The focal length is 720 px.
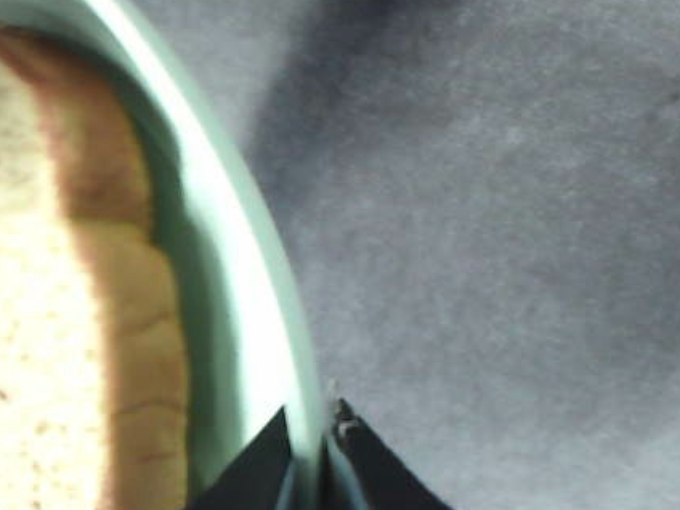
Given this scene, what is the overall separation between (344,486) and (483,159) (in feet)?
0.667

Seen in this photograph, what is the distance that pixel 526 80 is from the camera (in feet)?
0.925

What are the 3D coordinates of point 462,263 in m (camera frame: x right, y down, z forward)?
(0.047, 0.003, 0.281)

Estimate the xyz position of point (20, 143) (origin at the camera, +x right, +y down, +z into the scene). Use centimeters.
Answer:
(-6.2, -2.2, 14.0)

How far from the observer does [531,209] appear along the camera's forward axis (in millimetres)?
274

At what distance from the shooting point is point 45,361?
0.481 ft

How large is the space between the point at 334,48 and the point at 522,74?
8.3 centimetres

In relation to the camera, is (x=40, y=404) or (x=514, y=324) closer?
(x=40, y=404)

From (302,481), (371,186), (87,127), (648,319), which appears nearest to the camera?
(302,481)

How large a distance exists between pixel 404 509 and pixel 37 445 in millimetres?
96

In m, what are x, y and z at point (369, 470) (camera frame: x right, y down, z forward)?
(0.004, 0.030, 0.101)

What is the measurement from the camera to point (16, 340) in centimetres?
15.0

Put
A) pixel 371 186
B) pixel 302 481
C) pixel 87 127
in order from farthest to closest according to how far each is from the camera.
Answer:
pixel 371 186 → pixel 87 127 → pixel 302 481

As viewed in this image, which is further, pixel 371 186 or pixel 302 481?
pixel 371 186

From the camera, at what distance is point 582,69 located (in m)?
0.275

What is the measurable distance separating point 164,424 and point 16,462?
0.127 feet

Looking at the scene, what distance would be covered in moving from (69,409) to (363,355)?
16.3cm

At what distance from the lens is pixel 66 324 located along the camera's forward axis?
0.141 m

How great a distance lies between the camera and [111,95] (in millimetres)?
144

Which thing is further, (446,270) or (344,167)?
(344,167)

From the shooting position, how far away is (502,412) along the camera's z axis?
271 mm

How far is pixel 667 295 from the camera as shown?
25.5 centimetres
